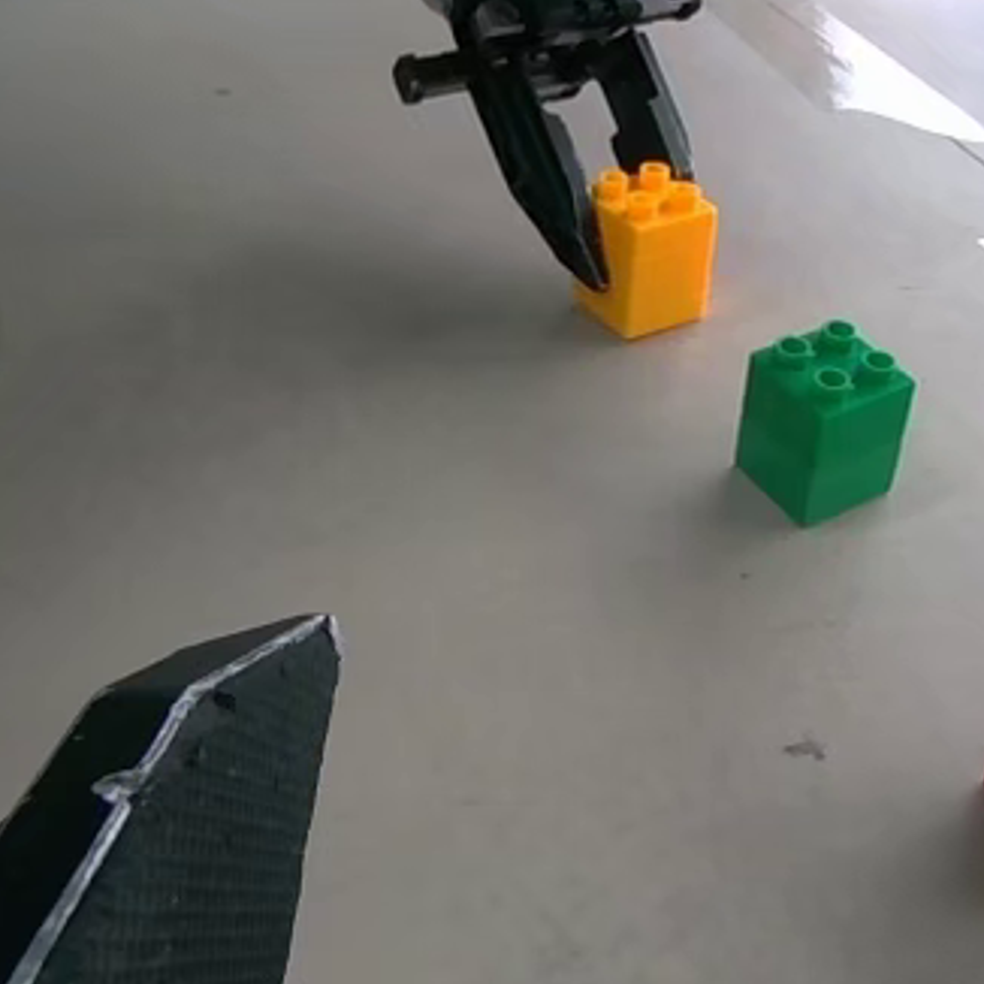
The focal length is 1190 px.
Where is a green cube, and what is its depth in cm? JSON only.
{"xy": [828, 402], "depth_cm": 27.4}
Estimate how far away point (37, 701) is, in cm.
24.4
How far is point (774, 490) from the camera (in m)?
0.298
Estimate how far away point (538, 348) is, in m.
0.341
